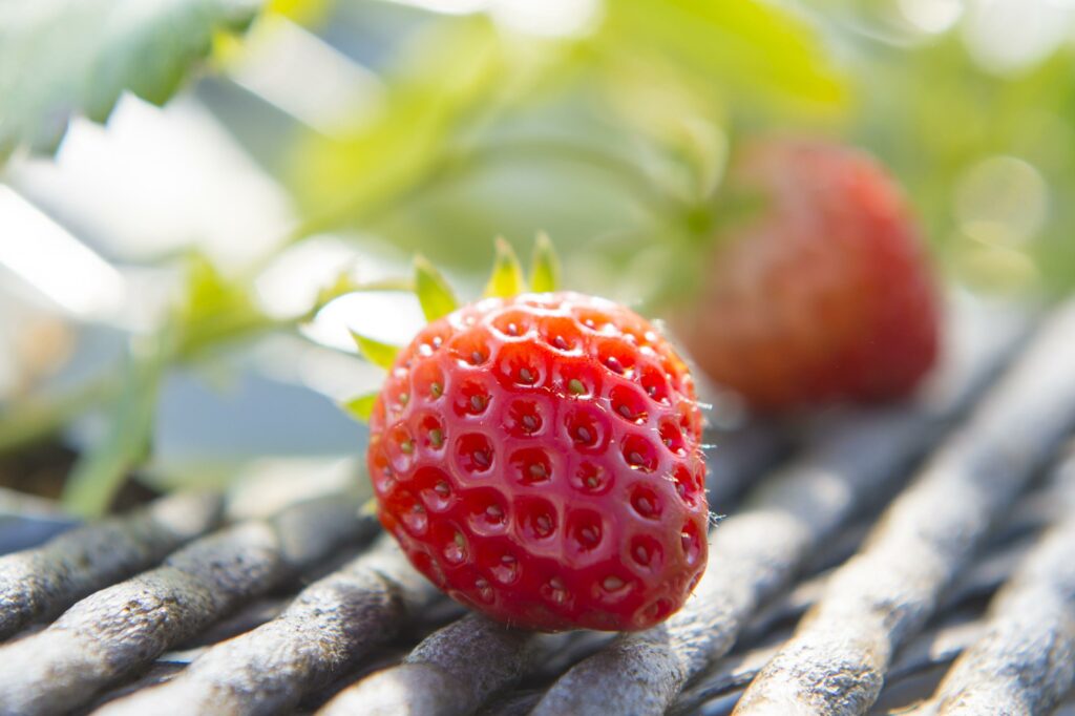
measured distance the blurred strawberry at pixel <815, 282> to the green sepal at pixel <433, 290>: 5.7 cm.
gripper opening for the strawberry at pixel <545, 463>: 2.9 cm.
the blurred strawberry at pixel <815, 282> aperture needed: 2.9 cm.
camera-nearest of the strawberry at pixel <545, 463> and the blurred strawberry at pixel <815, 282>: The strawberry.
